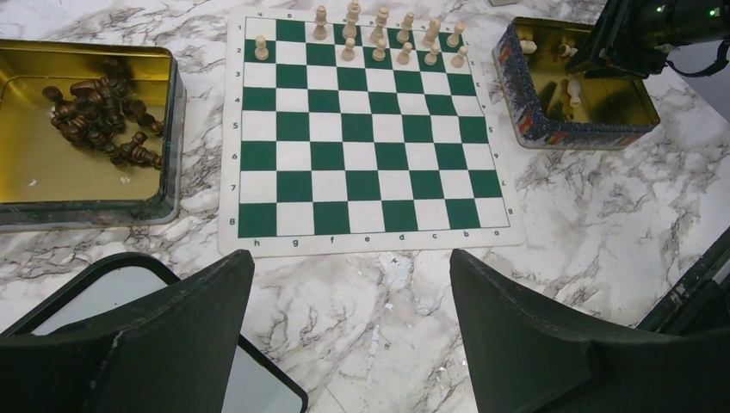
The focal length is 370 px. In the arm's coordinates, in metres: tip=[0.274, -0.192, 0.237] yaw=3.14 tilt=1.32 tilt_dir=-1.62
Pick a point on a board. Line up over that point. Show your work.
Board: pixel (363, 165)
Spot straight below the gripper: (317, 332)
Offset right in the picture ≈ 0.042 m
Offset up in the picture ≈ 0.180 m
Picture right, in the arm's axes = (cos(yaw), sin(yaw)) = (cos(3.14), sin(3.14)) = (-1.000, 0.002)
Picture up, in the arm's axes = (-sin(yaw), cos(yaw)) = (-0.002, -1.000)
Move = offset right * picture right + offset up * picture up = 0.042 * (-1.000, 0.002) + 0.180 * (-0.002, -1.000) = (-0.042, -0.180) m
New position = tip + move = (0.274, -0.192) + (-0.042, -0.180) = (0.232, -0.372) m
Distance to move = sqrt((-0.042)^2 + (-0.180)^2) = 0.185 m
Already lined up (within 0.02 m)? 0.185 >= 0.02, so no
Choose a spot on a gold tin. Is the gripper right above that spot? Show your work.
Gold tin: pixel (64, 188)
Spot straight below the gripper: (317, 332)
Offset right in the picture ≈ -0.244 m
Offset up in the picture ≈ 0.124 m
Picture right, in the arm's axes = (cos(yaw), sin(yaw)) = (cos(3.14), sin(3.14)) = (-1.000, 0.002)
Picture up, in the arm's axes = (-sin(yaw), cos(yaw)) = (-0.002, -1.000)
Move = offset right * picture right + offset up * picture up = -0.244 * (-1.000, 0.002) + 0.124 * (-0.002, -1.000) = (0.244, -0.124) m
New position = tip + move = (0.274, -0.192) + (0.244, -0.124) = (0.518, -0.316) m
Distance to move = sqrt(0.244^2 + (-0.124)^2) = 0.274 m
Lined up (within 0.02 m)? 0.274 >= 0.02, so no
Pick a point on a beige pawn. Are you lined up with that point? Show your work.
Beige pawn: pixel (404, 56)
Spot straight below the gripper: (317, 332)
Offset right in the picture ≈ 0.092 m
Offset up in the picture ≈ 0.342 m
Picture right, in the arm's axes = (cos(yaw), sin(yaw)) = (cos(3.14), sin(3.14)) = (-1.000, 0.002)
Picture up, in the arm's axes = (-sin(yaw), cos(yaw)) = (-0.002, -1.000)
Move = offset right * picture right + offset up * picture up = 0.092 * (-1.000, 0.002) + 0.342 * (-0.002, -1.000) = (-0.093, -0.342) m
New position = tip + move = (0.274, -0.192) + (-0.093, -0.342) = (0.181, -0.534) m
Distance to move = sqrt((-0.093)^2 + (-0.342)^2) = 0.354 m
Lined up (within 0.02 m)? 0.354 >= 0.02, so no
